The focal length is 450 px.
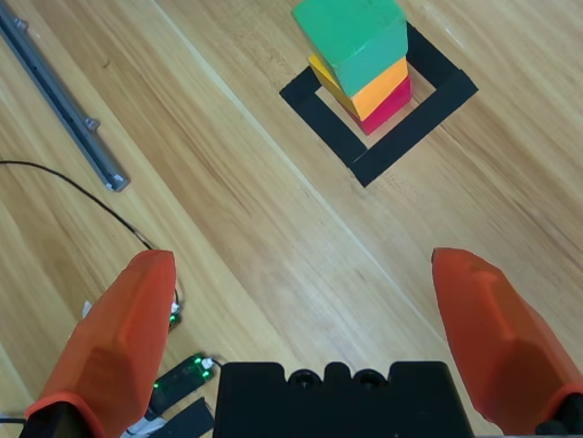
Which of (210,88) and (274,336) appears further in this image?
(210,88)

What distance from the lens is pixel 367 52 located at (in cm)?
22.5

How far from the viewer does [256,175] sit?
0.353 metres

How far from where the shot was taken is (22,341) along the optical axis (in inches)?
15.79

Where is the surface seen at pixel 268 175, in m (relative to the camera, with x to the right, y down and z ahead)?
(-0.018, -0.033, 0.350)

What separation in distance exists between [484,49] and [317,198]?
0.154 metres

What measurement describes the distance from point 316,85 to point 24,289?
31.9 centimetres

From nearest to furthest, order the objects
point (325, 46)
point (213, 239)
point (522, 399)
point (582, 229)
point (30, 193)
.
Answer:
point (522, 399) < point (325, 46) < point (582, 229) < point (213, 239) < point (30, 193)

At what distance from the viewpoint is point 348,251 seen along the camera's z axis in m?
0.327

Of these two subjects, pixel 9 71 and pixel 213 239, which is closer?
pixel 213 239

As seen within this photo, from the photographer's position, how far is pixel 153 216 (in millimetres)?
375

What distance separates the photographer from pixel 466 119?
12.32 inches

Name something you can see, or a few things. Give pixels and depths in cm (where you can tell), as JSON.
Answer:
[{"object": "tape square", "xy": [413, 128], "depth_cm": 32.2}, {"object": "small green circuit board", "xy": [182, 381], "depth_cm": 34.2}, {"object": "thin black cable", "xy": [63, 176]}]

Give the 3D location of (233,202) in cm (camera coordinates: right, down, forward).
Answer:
(-4.6, -1.2, 35.6)

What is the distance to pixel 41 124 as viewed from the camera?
0.417 metres

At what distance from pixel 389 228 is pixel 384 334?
7.5 cm

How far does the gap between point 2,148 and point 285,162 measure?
0.286 meters

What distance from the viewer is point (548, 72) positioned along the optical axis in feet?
0.989
